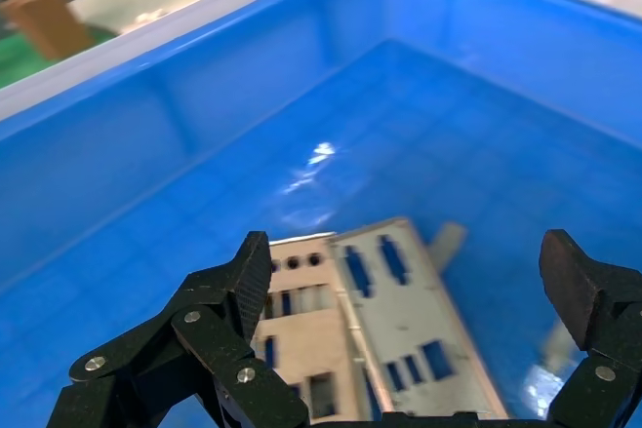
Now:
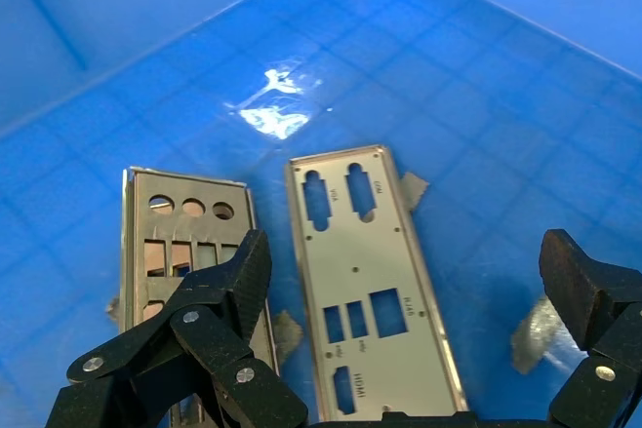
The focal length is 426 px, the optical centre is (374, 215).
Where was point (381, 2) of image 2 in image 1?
[413, 92]
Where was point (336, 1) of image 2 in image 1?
[377, 93]
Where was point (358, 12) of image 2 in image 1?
[396, 101]
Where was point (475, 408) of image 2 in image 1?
out of view
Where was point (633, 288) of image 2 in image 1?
on the gripper
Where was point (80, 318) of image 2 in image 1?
hidden
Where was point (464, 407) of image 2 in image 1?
out of view
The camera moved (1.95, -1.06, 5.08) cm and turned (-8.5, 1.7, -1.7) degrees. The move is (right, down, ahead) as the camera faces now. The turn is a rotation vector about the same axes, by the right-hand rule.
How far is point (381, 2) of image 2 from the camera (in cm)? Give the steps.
In image 1: (413, 92)
Lens distortion: small
With the camera's turn undone = (413, 92) rotated by (8.5, -1.7, 1.7) degrees = (407, 21)
Parallax in x = 407 − 381 = 26 px
Pixels from centre = 407 − 374 = 33 px
Depth = (focal length × move right − pixels from centre × move ahead) ÷ parallax = (426 × 1.95 − 33 × 5.08) ÷ 26 = (830.7 − 167.64) ÷ 26 = 663.06 ÷ 26 = 25.5 cm
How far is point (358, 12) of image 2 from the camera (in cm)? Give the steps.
In image 1: (396, 101)
Lens distortion: small
With the camera's turn undone = (396, 101) rotated by (8.5, -1.7, 1.7) degrees = (389, 31)
Parallax in x = 389 − 358 = 31 px
Pixels from centre = 389 − 374 = 15 px
Depth = (focal length × move right − pixels from centre × move ahead) ÷ parallax = (426 × 1.95 − 15 × 5.08) ÷ 31 = (830.7 − 76.2) ÷ 31 = 754.5 ÷ 31 = 24.3 cm
